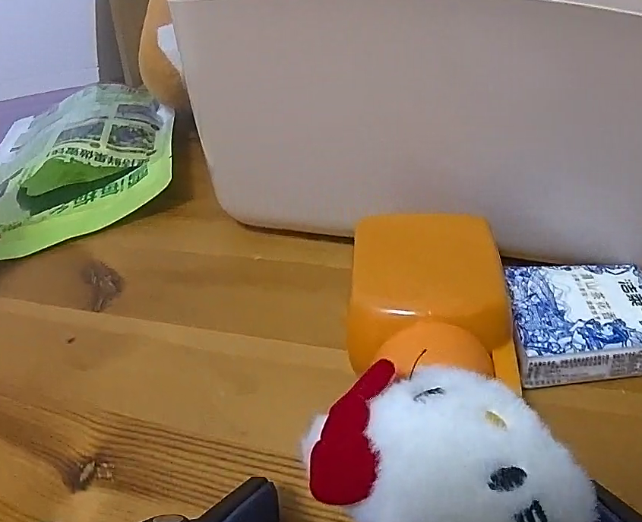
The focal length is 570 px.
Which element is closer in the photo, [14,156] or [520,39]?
[520,39]

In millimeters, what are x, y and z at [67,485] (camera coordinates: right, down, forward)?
(-92, 72, 172)

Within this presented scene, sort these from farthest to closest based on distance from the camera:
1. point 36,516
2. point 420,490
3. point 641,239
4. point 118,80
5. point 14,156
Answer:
point 118,80 → point 14,156 → point 641,239 → point 36,516 → point 420,490

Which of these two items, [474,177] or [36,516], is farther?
[474,177]

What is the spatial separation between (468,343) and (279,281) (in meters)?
0.111

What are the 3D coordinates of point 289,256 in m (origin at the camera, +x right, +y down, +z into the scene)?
(-0.015, -0.002, 0.265)

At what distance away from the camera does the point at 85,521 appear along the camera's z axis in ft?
0.524

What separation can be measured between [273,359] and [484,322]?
8.3cm

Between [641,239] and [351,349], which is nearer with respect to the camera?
[351,349]

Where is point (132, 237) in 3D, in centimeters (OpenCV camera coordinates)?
(-10.3, -1.5, 29.9)

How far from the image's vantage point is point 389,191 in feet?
0.769

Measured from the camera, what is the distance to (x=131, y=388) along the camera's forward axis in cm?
20.7

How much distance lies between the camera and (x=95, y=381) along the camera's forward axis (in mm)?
212

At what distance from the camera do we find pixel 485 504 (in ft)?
0.333

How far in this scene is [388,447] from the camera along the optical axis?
0.115 m

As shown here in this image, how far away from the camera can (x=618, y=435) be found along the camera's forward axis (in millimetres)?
162

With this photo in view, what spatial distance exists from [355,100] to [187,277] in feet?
0.368

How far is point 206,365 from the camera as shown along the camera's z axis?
0.212 metres

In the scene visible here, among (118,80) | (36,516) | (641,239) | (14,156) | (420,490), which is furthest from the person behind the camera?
(118,80)

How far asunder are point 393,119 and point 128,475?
159 millimetres

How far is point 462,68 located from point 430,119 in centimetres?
2.5

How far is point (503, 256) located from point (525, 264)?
10 mm

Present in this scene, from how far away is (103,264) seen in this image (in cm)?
28.1
